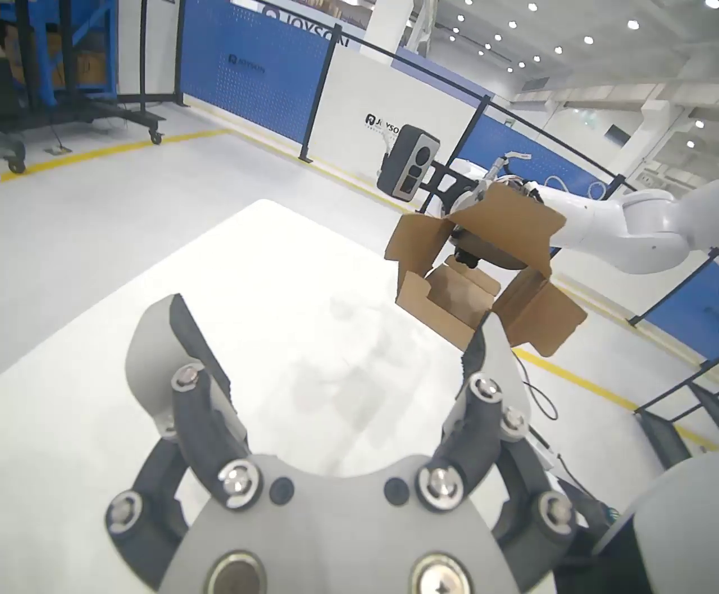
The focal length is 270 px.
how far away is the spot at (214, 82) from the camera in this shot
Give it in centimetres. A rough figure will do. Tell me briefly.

Along the camera's viewing axis, the spot at (214, 82) is 268 cm out.

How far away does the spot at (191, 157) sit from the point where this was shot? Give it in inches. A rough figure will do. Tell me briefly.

Along the camera's viewing axis, the spot at (191, 157) is 80 in out.

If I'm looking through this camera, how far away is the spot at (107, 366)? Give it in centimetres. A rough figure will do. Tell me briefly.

The range from the camera to the spot at (107, 366) is 25 cm.

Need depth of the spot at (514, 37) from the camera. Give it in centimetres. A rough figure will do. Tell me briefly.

From the lens, the spot at (514, 37) is about 403 cm away.

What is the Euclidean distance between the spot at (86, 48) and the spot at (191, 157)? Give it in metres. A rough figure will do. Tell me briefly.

The 3D distance between the spot at (86, 48) and the spot at (191, 157) comes to 1.16 m.

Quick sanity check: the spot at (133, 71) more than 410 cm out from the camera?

No

